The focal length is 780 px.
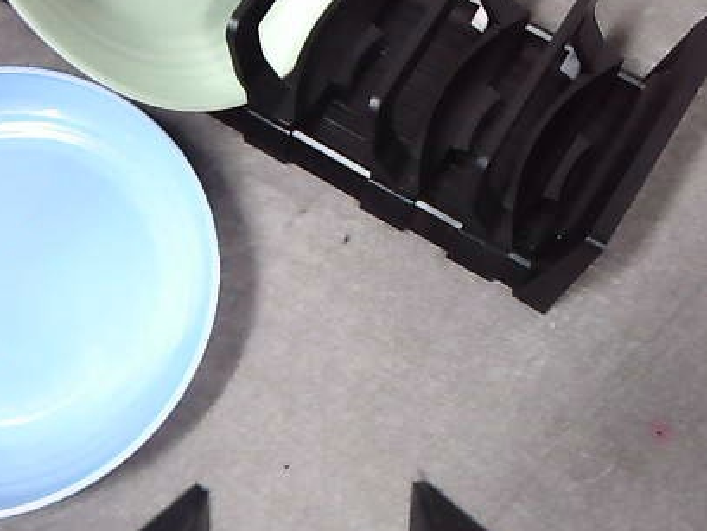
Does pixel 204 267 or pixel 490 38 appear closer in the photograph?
pixel 204 267

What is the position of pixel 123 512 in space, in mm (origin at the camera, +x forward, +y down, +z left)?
(318, 104, 97)

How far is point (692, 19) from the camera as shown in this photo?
405 mm

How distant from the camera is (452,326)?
1.148 feet

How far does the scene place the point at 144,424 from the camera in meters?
0.31

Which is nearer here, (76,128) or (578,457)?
(578,457)

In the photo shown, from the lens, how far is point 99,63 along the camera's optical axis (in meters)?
0.30

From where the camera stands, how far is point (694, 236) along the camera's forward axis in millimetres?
368

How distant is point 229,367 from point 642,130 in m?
0.19

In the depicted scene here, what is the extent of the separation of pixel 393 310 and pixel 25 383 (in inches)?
6.47

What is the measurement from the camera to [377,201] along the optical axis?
0.35 m

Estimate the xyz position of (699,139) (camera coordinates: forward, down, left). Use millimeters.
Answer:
(384, -59, -162)

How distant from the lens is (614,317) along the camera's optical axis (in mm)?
354

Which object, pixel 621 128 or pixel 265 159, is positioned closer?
pixel 621 128

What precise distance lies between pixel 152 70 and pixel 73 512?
7.43 inches

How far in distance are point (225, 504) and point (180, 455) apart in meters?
0.03

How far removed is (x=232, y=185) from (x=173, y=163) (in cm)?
3.4

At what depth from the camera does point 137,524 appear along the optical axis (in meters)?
0.32

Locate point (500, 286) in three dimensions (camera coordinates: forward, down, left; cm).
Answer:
(35.7, 1.0, -6.6)

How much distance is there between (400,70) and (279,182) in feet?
0.30

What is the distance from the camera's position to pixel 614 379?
34.5cm
